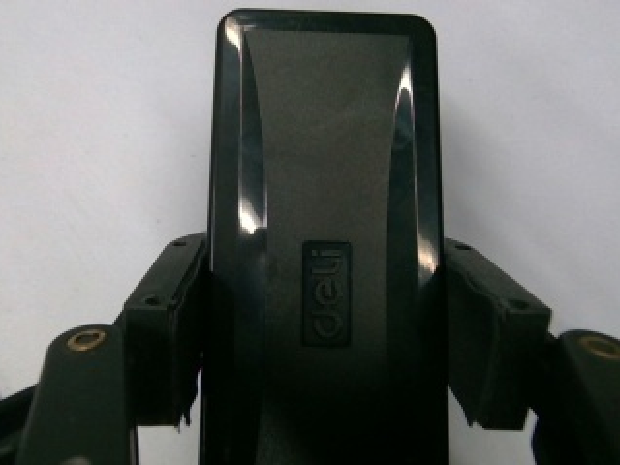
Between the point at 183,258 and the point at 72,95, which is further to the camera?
the point at 72,95

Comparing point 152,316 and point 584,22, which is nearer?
point 152,316

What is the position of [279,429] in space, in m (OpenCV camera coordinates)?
(-0.005, 0.034, 0.072)

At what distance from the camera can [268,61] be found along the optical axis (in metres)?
0.08

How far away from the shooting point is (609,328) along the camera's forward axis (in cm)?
12.8

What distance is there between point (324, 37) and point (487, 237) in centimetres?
8.3

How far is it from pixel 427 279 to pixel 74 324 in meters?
0.10

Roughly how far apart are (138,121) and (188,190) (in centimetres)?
3.3

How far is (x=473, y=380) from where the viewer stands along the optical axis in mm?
70

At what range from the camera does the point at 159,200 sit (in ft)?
0.44

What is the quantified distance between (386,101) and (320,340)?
0.151ft

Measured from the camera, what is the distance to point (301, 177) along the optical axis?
0.08 metres

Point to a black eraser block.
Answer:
(326, 223)

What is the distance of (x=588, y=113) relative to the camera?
0.477 ft

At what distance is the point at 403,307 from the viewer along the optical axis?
0.252ft

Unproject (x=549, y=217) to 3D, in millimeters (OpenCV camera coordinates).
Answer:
(73, -4, 136)

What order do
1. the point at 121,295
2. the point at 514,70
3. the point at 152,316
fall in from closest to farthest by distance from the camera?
the point at 152,316, the point at 121,295, the point at 514,70

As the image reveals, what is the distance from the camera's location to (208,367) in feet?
0.24
